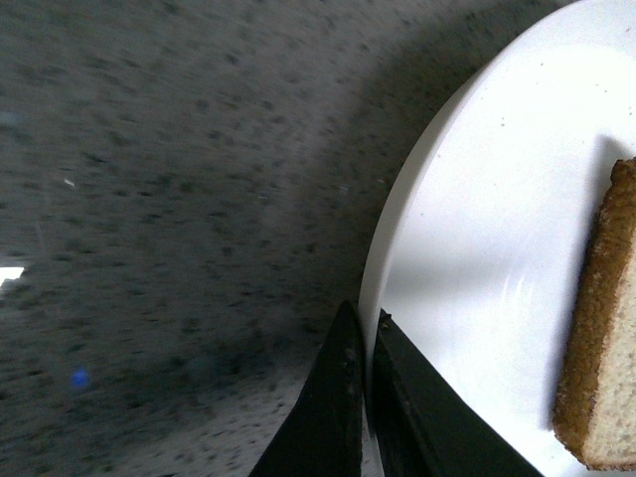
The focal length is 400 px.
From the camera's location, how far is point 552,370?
5.75 inches

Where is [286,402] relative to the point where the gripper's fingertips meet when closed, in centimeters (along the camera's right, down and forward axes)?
(-1.9, 2.7, 1.2)

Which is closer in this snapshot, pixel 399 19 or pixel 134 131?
pixel 134 131

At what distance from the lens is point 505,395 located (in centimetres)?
13.5

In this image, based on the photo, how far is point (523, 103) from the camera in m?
0.118

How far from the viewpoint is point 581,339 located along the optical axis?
142 millimetres

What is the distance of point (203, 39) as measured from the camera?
8.8 cm

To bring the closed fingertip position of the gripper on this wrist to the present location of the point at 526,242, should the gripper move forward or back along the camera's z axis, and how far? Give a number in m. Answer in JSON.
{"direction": "forward", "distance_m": 0.028}

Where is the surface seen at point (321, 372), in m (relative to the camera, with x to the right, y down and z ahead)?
(0.001, 0.024, 0.074)

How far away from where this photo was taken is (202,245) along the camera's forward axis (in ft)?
0.311

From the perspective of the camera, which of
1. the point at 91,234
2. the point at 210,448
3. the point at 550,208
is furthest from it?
the point at 550,208

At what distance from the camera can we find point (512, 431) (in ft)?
0.456

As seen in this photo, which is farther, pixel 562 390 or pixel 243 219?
pixel 562 390

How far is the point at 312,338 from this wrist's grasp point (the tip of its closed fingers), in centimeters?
1.9

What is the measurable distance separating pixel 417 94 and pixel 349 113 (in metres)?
0.026

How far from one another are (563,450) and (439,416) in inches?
5.07

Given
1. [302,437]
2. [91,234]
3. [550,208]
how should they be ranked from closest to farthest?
[302,437] → [91,234] → [550,208]

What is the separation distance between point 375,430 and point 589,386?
0.098 m

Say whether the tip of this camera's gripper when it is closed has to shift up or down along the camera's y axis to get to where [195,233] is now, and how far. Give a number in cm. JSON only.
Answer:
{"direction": "up", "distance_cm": 2.1}

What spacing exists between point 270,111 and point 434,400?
0.074 m

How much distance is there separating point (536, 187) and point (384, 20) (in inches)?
2.78

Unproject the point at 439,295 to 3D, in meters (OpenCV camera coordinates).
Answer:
(0.036, 0.015, 0.117)

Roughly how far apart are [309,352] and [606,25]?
13.1cm

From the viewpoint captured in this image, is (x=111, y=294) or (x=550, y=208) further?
(x=550, y=208)

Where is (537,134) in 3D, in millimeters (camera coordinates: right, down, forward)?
(69, -34, 124)

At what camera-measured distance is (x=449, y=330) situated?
0.394ft

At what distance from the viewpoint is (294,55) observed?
99mm
